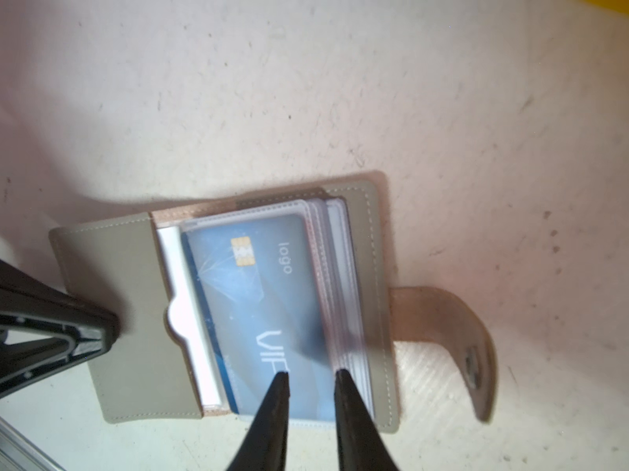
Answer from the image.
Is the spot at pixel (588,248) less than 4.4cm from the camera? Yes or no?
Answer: no
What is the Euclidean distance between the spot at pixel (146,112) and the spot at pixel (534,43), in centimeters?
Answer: 13.8cm
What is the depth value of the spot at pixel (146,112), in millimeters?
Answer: 111mm
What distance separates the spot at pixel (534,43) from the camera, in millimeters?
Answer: 75mm
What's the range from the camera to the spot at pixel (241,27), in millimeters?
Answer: 93mm
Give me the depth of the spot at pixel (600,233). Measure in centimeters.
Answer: 8.2cm
